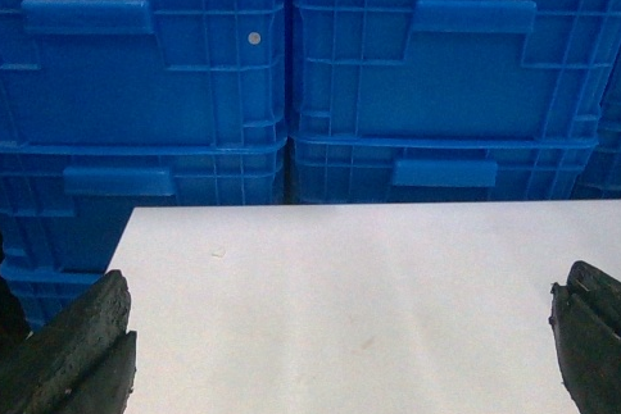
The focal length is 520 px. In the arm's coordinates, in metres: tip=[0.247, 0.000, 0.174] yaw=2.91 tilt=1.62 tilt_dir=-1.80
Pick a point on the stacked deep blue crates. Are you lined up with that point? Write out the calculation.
Stacked deep blue crates: at (276, 58)
Where the gripper would land, going straight down: below the picture
Error right in the picture ≈ -0.026 m
Error up in the picture ≈ 0.381 m
Picture right, in the arm's axes = (cos(yaw), sin(yaw)) = (cos(2.91), sin(2.91)) = (-0.973, 0.230)
Picture up, in the arm's axes = (-sin(yaw), cos(yaw)) = (-0.230, -0.973)
Move = error right * picture right + error up * picture up = -0.026 * (-0.973, 0.230) + 0.381 * (-0.230, -0.973) = (-0.062, -0.377) m
Goal = tip + move = (0.247, 0.000) + (-0.062, -0.377) = (0.185, -0.377) m
Length of the move = sqrt((-0.062)^2 + (-0.377)^2) = 0.382 m
Lined up (within 0.02 m)? 0.382 >= 0.02, so no
